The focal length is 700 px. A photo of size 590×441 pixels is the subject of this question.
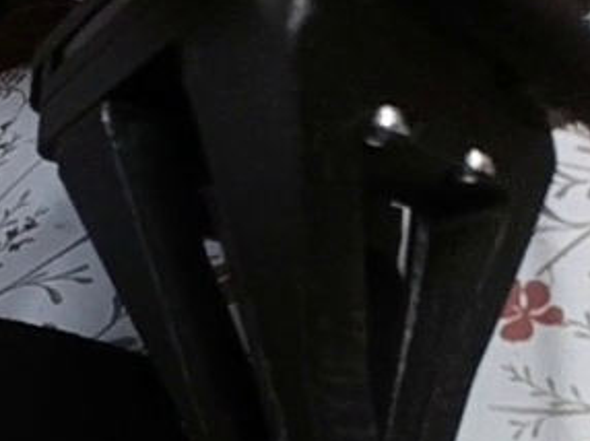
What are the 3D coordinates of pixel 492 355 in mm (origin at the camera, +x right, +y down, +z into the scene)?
(41, 27, 140)

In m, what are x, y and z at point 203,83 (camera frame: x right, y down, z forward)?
(-0.011, -0.017, 0.087)

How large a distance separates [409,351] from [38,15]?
0.191 meters

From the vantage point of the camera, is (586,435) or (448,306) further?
(586,435)

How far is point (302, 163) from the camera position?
79 millimetres

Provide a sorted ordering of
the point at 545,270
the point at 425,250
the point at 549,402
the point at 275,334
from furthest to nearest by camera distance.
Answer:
the point at 545,270
the point at 549,402
the point at 425,250
the point at 275,334

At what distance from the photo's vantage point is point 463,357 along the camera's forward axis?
9.9 centimetres

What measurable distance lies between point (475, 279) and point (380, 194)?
0.062 feet

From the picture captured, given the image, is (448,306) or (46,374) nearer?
(448,306)

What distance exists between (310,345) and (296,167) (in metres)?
0.021

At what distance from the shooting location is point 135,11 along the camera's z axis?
0.104 m

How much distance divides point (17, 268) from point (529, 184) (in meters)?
0.124

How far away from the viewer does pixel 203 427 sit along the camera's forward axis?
0.314ft

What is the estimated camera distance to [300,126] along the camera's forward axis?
7.9cm

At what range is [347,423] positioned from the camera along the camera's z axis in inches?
3.35

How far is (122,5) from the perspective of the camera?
0.108 m

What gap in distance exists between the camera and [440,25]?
9.9cm

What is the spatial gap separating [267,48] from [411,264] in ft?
0.148

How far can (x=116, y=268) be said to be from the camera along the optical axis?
106mm

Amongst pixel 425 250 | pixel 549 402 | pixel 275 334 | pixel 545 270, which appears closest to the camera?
pixel 275 334

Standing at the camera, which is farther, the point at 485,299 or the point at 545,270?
the point at 545,270

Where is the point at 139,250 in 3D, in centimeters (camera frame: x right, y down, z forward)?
(-2.3, 0.4, 10.0)

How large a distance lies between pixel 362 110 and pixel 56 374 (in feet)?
0.289
